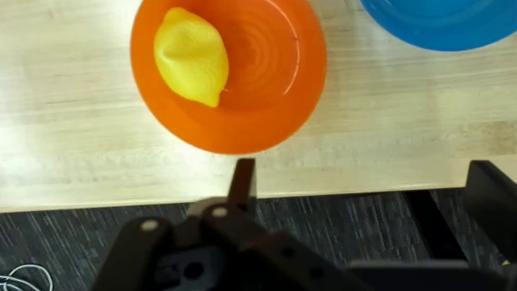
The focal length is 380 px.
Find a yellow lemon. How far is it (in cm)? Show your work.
Position in the image: (190, 50)
Edge pixels: (154, 42), (228, 70)
Span in pixels = sqrt((228 - 154)^2 + (70 - 42)^2) = 79 px
Real span ≈ 4.7 cm
Depth = focal length * real span / span in pixels = 380 * 4.7 / 79 = 22.6 cm
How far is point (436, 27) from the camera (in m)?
0.253
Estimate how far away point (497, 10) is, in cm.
23.6
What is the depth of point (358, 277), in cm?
8.7
